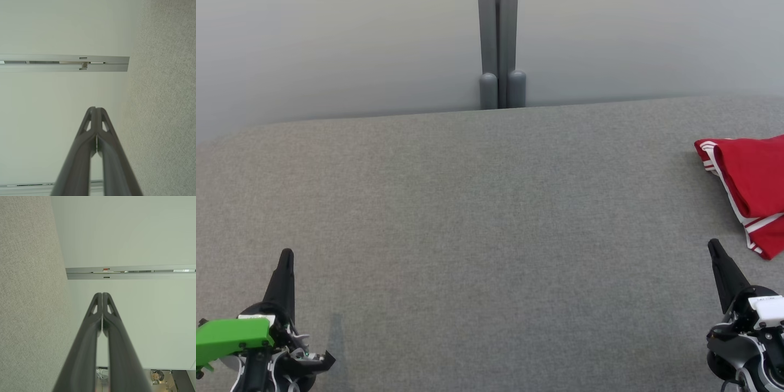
- Tell which is farther away: the point at (94,17) or the point at (37,189).
A: the point at (94,17)
B: the point at (37,189)
- B
- Relative to the camera, is the point at (49,25) nearer than the point at (151,180)?
A: Yes
B: No
- B
- How far off is the point at (146,111) from whoever took this picture?
A: 0.29 meters
B: 0.14 meters
- A
- Compute the depth of the point at (76,91) in camera coordinates.
A: 0.36 meters
B: 0.18 meters
C: 0.71 meters
- C
- What's the depth of the point at (190,145) in this frame?
A: 0.28 meters
B: 0.18 meters
C: 0.11 meters
D: 0.07 meters
- B
